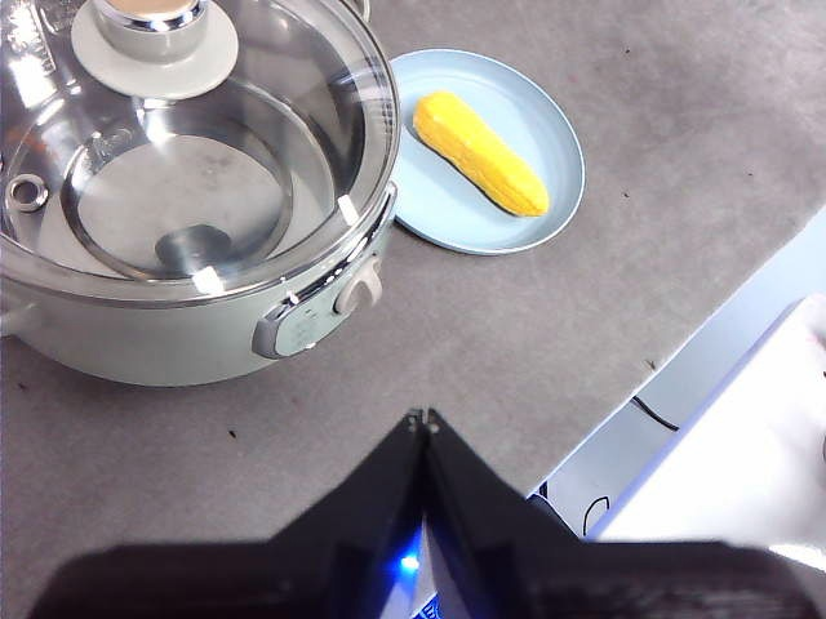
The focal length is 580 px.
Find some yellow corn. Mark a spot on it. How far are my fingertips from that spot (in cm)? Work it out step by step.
Where the fingertips would meet: at (422, 428), depth ≈ 13.3 cm
Yellow corn: at (448, 125), depth ≈ 46.2 cm
Forward = object depth - fingertip depth = 46.2 - 13.3 = 32.9 cm
Right of the fingertips ≈ 2.0 cm
Down from the fingertips ≈ -17.3 cm
Distance = √(forward² + right² + down²) = √(32.9² + 2.0² + (-17.3)²) = 37.2 cm
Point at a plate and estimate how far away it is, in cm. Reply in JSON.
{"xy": [440, 205], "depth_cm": 46.9}
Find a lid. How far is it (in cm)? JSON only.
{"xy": [182, 196], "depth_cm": 37.8}
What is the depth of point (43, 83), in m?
0.324
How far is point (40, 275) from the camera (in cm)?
24.4
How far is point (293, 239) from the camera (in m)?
0.384
